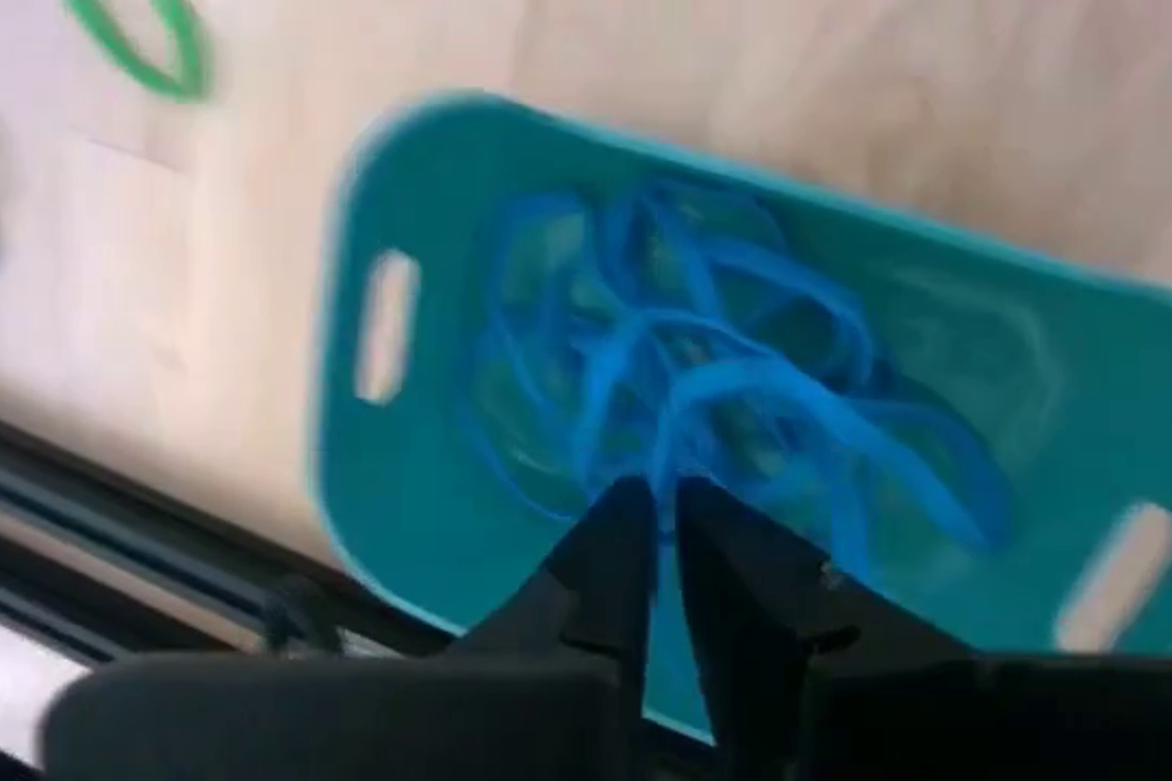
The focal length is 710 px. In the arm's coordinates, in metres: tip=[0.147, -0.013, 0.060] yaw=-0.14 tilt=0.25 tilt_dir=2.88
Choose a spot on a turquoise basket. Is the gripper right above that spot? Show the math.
Turquoise basket: pixel (1112, 380)
Spot straight below the gripper: (692, 425)
Offset right in the picture ≈ 0.079 m
Offset up in the picture ≈ 0.013 m
Picture right, in the arm's axes = (cos(yaw), sin(yaw)) = (cos(-0.14), sin(-0.14)) = (0.990, -0.140)
Picture up, in the arm's axes = (-sin(yaw), cos(yaw)) = (0.140, 0.990)
Move = offset right · picture right + offset up · picture up = 0.079 · (0.990, -0.140) + 0.013 · (0.140, 0.990) = (0.080, 0.002) m
Target = tip + move = (0.147, -0.013) + (0.080, 0.002) = (0.227, -0.011) m
Length of the move = √(0.080² + 0.002²) = 0.080 m
Lined up (within 0.02 m)? 0.080 ≥ 0.02, so no
